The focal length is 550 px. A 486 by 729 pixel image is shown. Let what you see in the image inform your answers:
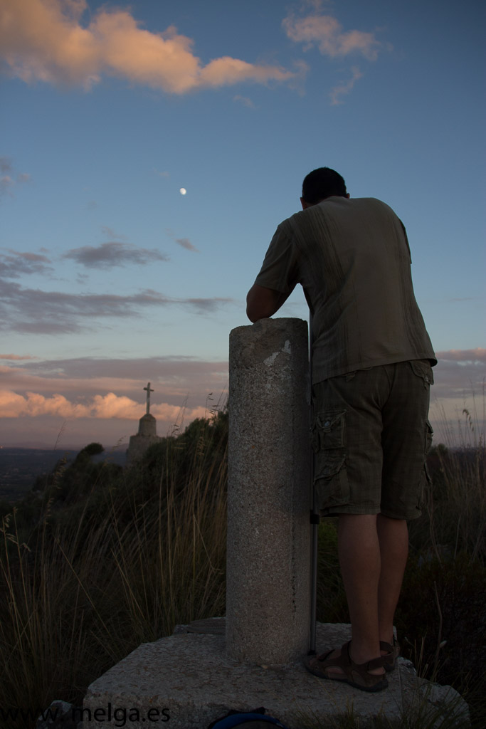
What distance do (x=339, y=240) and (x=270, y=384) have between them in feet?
2.27

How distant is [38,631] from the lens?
3141 millimetres

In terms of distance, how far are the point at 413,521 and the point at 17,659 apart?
13.3ft

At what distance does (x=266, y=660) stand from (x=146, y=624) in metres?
1.20

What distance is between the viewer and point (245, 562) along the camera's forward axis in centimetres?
244

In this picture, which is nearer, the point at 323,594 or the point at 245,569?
the point at 245,569

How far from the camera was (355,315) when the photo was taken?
2.23 meters

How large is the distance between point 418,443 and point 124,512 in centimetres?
484

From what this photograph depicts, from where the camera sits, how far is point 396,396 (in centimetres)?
224

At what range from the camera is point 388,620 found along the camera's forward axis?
2371 mm

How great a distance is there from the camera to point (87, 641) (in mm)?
3527

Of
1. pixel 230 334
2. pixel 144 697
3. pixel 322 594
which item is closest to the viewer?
pixel 144 697

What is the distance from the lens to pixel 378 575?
2.17 metres

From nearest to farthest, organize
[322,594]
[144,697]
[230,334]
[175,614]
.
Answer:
[144,697] → [230,334] → [175,614] → [322,594]

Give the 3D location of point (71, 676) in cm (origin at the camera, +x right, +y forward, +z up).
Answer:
(-96, 306, -174)

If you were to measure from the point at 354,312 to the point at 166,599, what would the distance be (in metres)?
2.32

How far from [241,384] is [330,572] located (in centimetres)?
259

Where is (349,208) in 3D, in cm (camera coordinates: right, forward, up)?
(47, 241, 68)

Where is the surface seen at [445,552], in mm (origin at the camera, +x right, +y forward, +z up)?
(1747, 4738, -1627)

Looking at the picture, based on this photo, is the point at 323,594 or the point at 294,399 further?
the point at 323,594

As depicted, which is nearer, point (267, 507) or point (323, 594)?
point (267, 507)

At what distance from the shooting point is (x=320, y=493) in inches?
86.8

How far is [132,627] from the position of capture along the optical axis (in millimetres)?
3350
